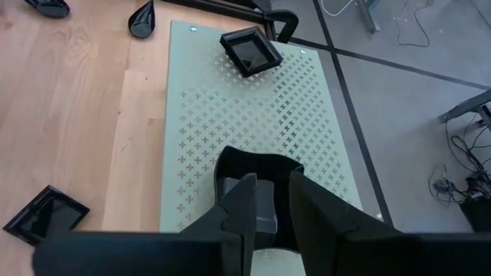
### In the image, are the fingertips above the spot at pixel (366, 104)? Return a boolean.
False

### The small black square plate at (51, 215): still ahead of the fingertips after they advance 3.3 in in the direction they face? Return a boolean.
True

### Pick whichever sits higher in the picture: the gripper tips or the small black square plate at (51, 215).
The gripper tips

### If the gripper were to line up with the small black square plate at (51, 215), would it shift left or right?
left

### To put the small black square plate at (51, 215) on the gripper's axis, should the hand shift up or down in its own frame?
Down

